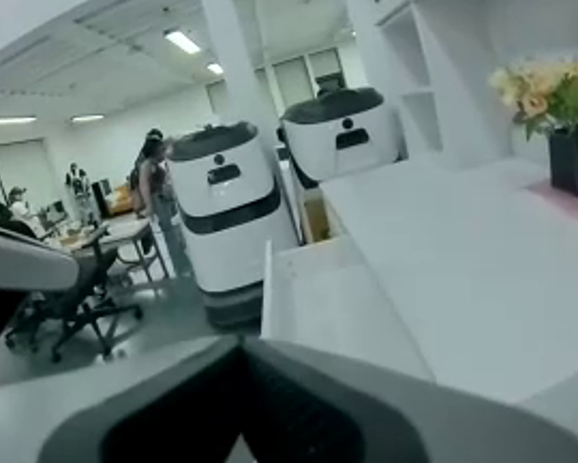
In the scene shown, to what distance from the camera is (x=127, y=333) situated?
202.9 centimetres

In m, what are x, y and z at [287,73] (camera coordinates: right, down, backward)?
(0.019, -2.180, -4.183)

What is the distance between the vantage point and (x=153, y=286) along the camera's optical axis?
8.853 feet

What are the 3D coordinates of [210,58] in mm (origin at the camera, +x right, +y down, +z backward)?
(-914, -2070, -3472)

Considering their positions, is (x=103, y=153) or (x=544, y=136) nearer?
(x=544, y=136)

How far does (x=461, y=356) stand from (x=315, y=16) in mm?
4175

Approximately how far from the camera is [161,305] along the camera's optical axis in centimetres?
232.6

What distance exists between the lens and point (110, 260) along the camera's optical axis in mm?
2010

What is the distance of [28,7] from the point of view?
1805mm

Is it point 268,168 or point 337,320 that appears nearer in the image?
point 337,320

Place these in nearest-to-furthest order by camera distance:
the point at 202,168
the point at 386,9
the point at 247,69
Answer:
the point at 386,9 → the point at 202,168 → the point at 247,69

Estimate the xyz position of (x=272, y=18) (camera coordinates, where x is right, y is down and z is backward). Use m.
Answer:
(-0.140, -2.531, -3.368)

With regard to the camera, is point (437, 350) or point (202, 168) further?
point (202, 168)

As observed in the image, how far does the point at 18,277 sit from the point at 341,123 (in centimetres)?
151.8

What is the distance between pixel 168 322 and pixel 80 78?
3.413 m

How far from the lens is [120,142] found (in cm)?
415.6

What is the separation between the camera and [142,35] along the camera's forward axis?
10.421 ft

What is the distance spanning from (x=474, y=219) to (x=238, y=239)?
1.237 meters

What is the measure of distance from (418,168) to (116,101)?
3882mm

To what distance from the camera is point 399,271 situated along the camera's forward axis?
0.551m

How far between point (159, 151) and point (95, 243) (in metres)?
1.199

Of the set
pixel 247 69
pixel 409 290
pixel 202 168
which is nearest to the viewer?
pixel 409 290

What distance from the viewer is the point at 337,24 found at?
3560 mm
